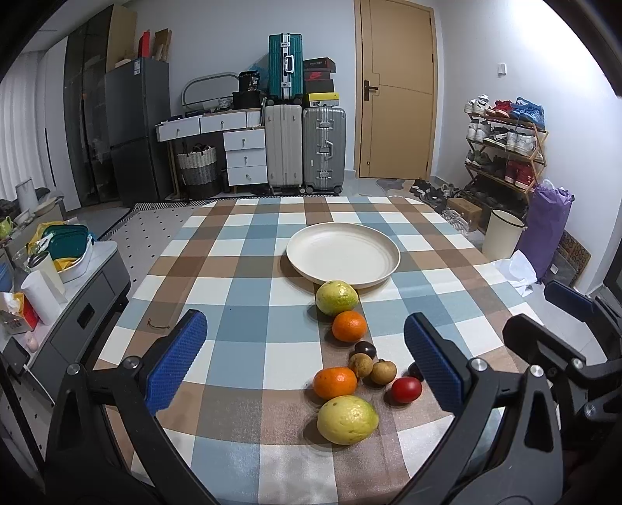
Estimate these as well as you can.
- distance to the spot at pixel (215, 72) minus distance to the spot at pixel (445, 354): 1.72 m.
- camera depth of the spot at pixel (138, 188): 1.87 m.
- the spot at pixel (205, 159) z distance from camera: 1.84 m.
